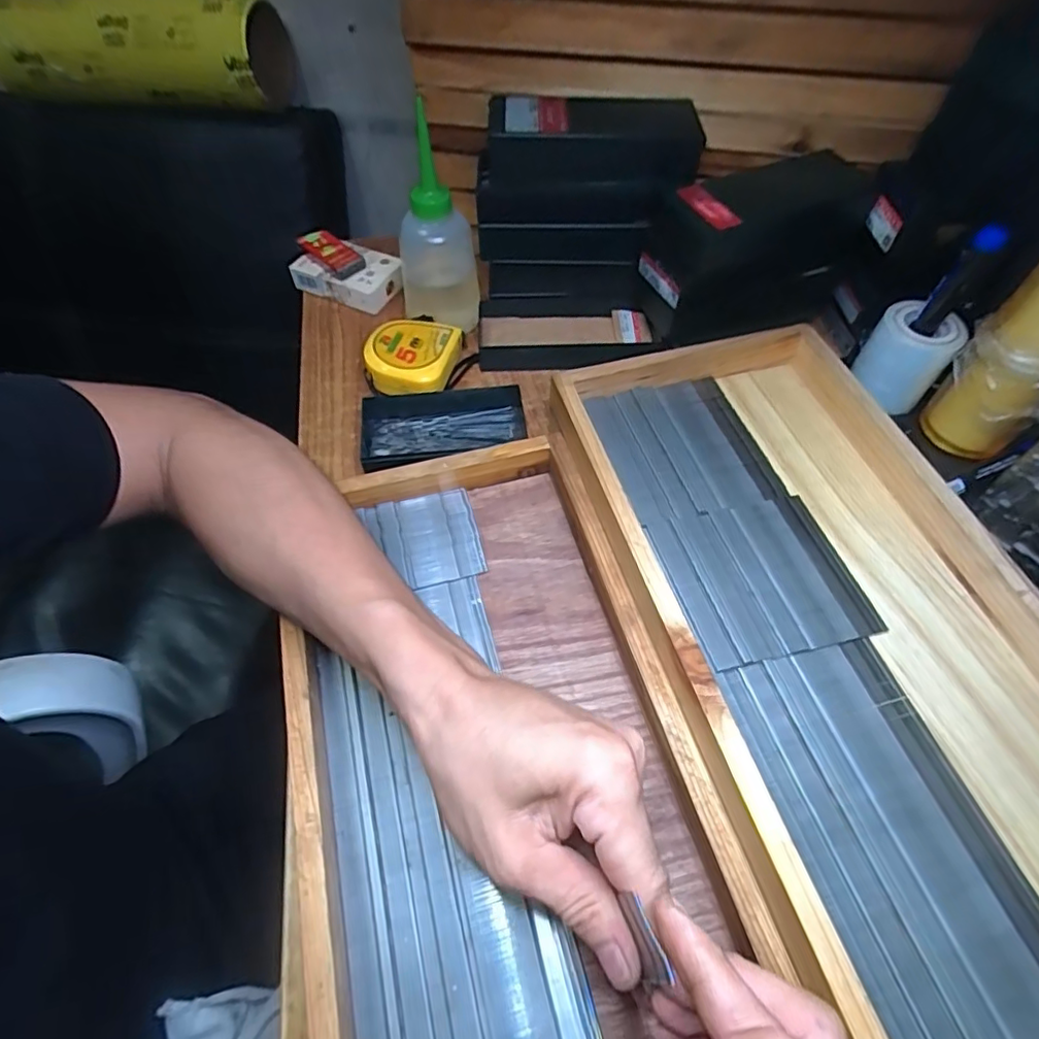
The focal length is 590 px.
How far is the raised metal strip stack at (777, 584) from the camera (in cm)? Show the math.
Edge pixels: (643, 524), (882, 631)
Real size ≈ 15.3 cm
Size in pixels = sqrt((882 - 643)^2 + (631 - 524)^2) = 262 px
Depth = focal length * real size / size in pixels = 590 * 15.3 / 262 = 34.5 cm
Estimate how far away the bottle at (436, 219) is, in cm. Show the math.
Edge pixels: (419, 96), (439, 323)
Real size ≈ 17.9 cm
Size in pixels = sqrt((439 - 419)^2 + (323 - 96)^2) = 228 px
Depth = focal length * real size / size in pixels = 590 * 17.9 / 228 = 46.3 cm
